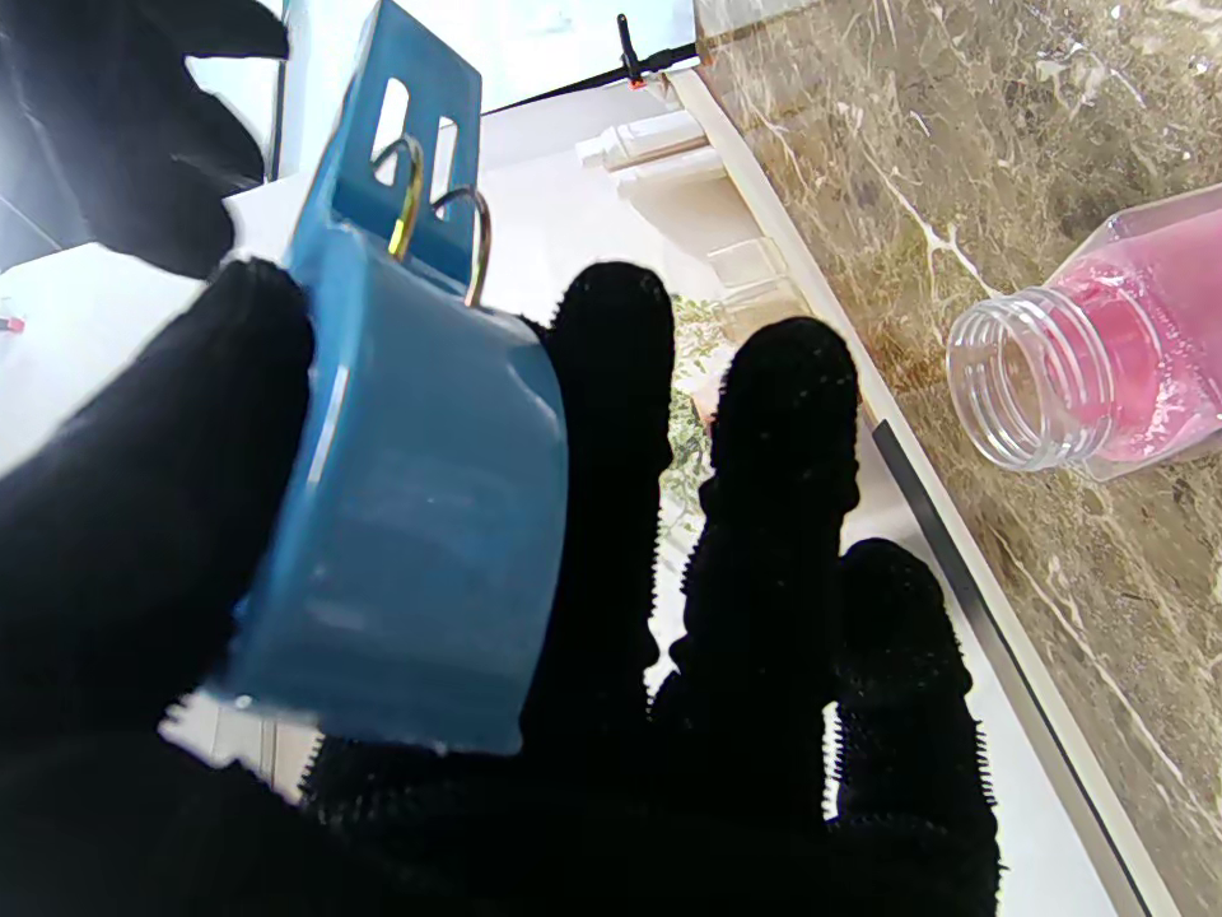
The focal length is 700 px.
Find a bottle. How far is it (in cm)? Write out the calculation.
Position in the image: (1130, 352)
Endpoints: (1117, 215), (1185, 451)
Apparent size = √((1185 - 1117)² + (451 - 215)²) = 246 px
True size ≈ 6.0 cm
Depth = focal length · true size / apparent size = 700 · 6.0 / 246 = 17.1 cm
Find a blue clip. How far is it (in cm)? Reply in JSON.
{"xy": [409, 485], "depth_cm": 7.2}
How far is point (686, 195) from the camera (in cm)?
91.6
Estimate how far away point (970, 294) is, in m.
0.423
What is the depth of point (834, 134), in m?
0.540
